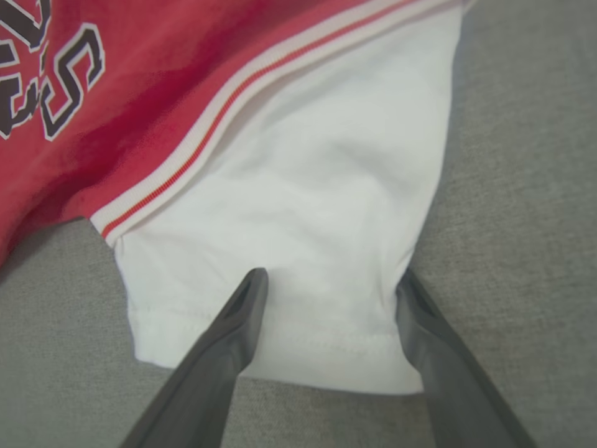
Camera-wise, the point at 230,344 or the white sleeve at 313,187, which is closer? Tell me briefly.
Going with the point at 230,344.
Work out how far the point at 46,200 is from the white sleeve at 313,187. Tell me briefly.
Approximately 12.3 centimeters.
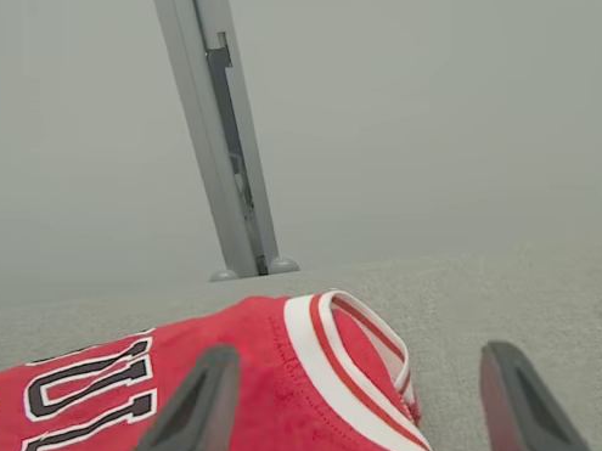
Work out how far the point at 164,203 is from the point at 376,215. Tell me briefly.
Approximately 24.3 centimeters.
